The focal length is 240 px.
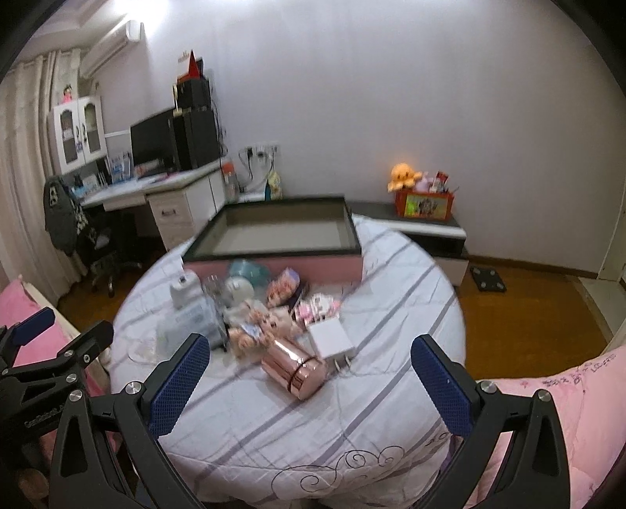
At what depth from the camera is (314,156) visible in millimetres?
1390

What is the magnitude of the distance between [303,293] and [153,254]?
2114mm

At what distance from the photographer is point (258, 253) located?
0.342 m

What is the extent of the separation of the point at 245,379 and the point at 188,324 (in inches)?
3.72

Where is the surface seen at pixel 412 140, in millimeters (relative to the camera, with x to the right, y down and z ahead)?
(623, -766, 1208)

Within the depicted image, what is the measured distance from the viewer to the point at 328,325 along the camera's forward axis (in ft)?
0.898

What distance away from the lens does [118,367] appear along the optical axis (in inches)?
9.27

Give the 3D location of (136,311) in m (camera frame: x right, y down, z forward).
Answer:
(-0.283, 0.071, 0.320)

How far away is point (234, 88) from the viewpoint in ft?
3.897

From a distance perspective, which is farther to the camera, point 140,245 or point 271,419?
point 140,245

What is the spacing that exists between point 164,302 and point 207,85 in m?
1.478

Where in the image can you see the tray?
(352, 235)

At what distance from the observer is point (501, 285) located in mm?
1294

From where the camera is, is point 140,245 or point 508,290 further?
point 140,245

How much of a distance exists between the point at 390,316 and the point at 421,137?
4.438ft

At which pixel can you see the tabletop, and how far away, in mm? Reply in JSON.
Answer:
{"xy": [391, 281], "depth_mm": 356}

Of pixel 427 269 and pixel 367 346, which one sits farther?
pixel 427 269

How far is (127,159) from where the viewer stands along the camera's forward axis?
5.138 ft

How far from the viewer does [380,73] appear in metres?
1.008
